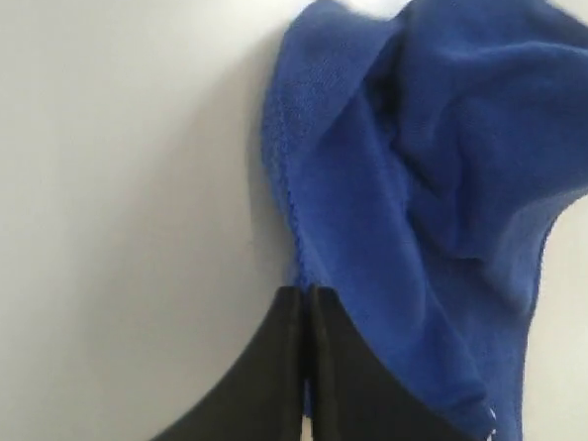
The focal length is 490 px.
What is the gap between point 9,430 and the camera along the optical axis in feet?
0.496

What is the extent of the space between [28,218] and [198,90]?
0.080 m

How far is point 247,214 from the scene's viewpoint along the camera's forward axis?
20.5 centimetres

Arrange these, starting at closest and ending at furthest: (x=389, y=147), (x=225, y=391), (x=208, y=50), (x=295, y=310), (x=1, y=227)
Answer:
(x=225, y=391)
(x=295, y=310)
(x=1, y=227)
(x=208, y=50)
(x=389, y=147)

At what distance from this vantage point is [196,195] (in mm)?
192

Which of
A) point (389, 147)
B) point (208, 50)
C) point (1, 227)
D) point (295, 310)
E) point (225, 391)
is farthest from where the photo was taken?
point (389, 147)

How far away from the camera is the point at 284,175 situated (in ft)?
0.683

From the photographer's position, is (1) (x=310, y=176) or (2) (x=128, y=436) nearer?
(2) (x=128, y=436)

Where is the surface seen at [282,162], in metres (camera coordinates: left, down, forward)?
(0.005, -0.025, 0.207)

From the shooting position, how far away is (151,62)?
18.9 centimetres

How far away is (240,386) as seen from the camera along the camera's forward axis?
76mm

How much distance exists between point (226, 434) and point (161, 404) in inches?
4.94

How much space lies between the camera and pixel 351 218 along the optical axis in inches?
9.00

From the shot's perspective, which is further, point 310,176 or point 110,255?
point 310,176

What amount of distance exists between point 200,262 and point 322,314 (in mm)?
99

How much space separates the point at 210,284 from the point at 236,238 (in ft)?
0.071

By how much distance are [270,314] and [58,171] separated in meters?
0.105

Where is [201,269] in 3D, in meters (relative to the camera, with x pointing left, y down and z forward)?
(0.036, 0.019, 0.190)

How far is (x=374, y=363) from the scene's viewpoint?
84mm

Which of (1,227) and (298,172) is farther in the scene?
(298,172)

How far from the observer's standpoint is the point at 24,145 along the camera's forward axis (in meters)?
0.160

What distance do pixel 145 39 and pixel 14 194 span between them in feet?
0.251

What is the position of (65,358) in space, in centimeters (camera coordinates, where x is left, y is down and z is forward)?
(7.3, 4.4, 16.2)
